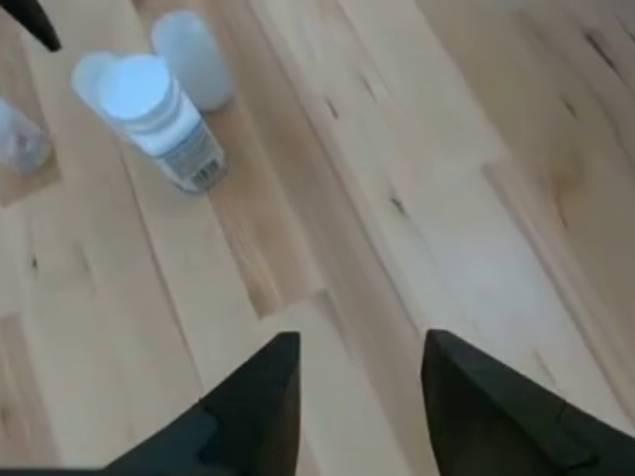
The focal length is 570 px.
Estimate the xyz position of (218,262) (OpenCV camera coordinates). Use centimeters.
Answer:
(-5.9, 1.5, 34.1)

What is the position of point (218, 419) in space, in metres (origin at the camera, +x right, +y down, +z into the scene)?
(-0.012, 0.022, 0.069)

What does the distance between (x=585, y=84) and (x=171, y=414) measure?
0.309 meters

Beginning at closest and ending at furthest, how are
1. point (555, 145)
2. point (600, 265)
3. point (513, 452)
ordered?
point (513, 452), point (600, 265), point (555, 145)

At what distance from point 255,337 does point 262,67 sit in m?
0.181

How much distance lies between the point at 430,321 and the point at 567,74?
0.571 ft

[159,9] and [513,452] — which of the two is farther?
[159,9]

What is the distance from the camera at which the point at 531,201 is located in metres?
0.324

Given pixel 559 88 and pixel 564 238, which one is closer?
pixel 564 238

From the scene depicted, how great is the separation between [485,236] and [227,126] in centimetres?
17.6

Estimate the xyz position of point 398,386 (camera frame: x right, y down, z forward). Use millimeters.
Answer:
(43, 80, 301)

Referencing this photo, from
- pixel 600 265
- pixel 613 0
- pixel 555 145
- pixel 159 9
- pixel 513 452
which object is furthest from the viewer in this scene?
pixel 159 9

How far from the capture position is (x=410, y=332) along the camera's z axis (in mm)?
310

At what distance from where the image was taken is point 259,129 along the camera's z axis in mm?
366

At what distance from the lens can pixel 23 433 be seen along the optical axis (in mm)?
324

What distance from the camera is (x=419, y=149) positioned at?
34.5cm

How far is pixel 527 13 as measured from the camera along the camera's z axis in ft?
1.194

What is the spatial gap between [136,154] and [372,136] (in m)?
0.155

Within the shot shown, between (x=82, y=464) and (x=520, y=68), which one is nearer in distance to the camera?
(x=82, y=464)

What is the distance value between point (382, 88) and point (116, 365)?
23.6 centimetres

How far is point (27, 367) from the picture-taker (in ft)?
1.106

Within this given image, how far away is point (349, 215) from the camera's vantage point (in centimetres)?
33.8

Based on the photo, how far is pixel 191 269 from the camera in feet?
1.121
